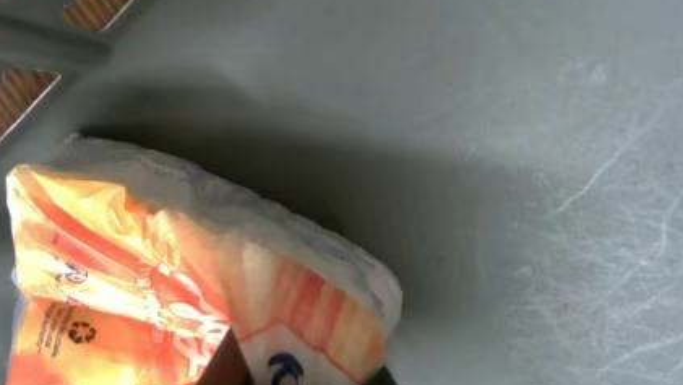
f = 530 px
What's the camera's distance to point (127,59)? approximately 10.9 centimetres
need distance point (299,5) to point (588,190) approximately 6.7 centimetres
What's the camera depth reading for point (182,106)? approximately 11.1 centimetres
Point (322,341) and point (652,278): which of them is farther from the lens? point (652,278)
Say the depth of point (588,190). approximately 10.5 centimetres
